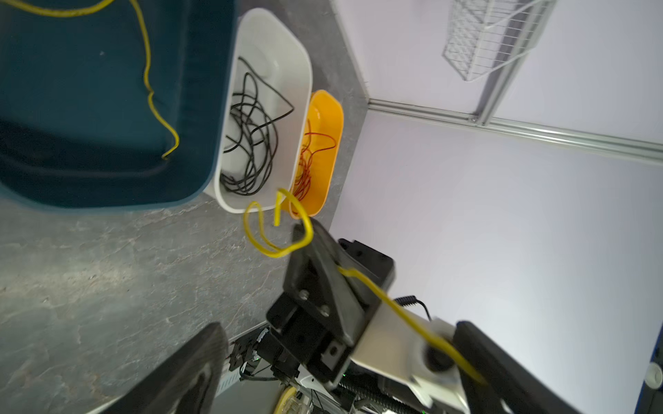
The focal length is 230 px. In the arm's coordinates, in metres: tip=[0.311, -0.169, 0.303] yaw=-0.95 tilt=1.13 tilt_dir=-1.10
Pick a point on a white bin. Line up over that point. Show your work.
White bin: at (304, 71)
Going straight down, the gripper lands at: (58, 200)
Gap right in the picture ≈ 0.324 m
Gap up in the picture ≈ 0.047 m
Picture right, in the arm's axes = (cos(yaw), sin(yaw)) = (cos(-0.95), sin(-0.95)) = (0.582, -0.813)
Picture up, in the arm's axes = (-sin(yaw), cos(yaw)) = (0.813, 0.582)
Move = gap right * picture right + gap up * picture up = 0.324 * (0.582, -0.813) + 0.047 * (0.813, 0.582) = (0.227, -0.236) m
New position = tip + move = (0.311, -0.169) + (0.227, -0.236) = (0.538, -0.405) m
Length of the move = sqrt(0.227^2 + (-0.236)^2) = 0.327 m
Lined up to begin with (within 0.02 m)? 0.327 >= 0.02, so no
